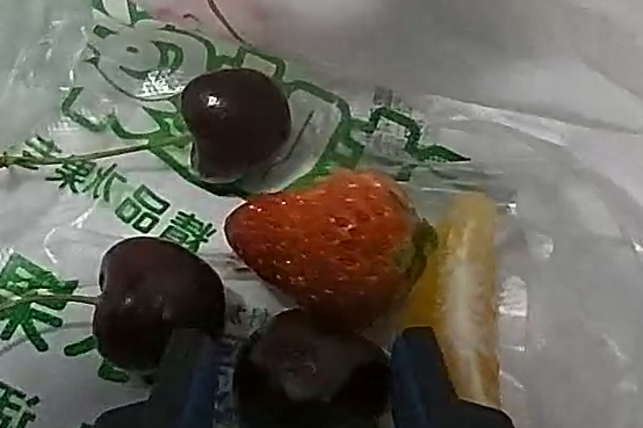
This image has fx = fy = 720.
[request] If you packed items into a bag while scanning the picture left to right, would the stemmed cherry at (156, 302) go in after the orange segment?
[reply] no
[request] Sorting the image centre and the stemmed cherry at (156, 302) by x descending, which comes first, the centre or the object?
[reply] the centre
[request] If this image had been mistakenly mirrored left-to-right, on which side of the orange segment would the strawberry at (330, 249) appear, left or right?
[reply] right
